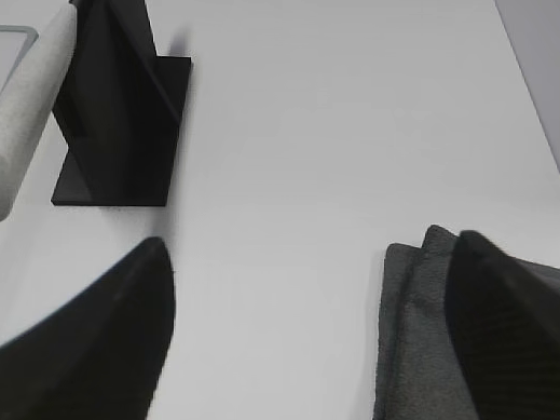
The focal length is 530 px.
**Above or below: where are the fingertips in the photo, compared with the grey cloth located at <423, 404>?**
Above

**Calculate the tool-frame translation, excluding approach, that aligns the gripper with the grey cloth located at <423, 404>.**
Right 0.063 m, down 0.170 m

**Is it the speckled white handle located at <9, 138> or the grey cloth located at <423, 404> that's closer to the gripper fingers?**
The speckled white handle

